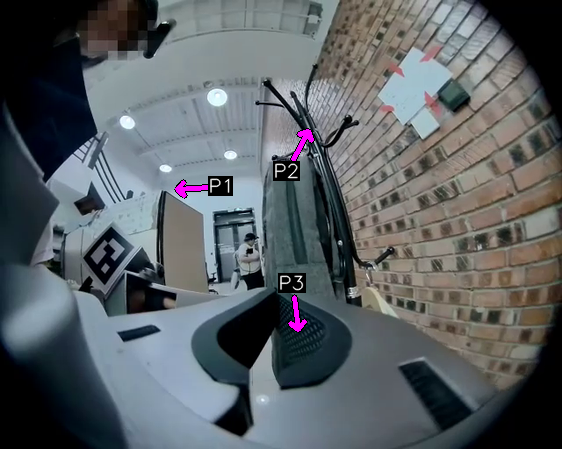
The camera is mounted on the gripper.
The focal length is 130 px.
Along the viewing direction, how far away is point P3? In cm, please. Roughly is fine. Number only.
8
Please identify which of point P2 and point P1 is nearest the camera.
point P2
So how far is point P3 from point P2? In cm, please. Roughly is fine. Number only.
46
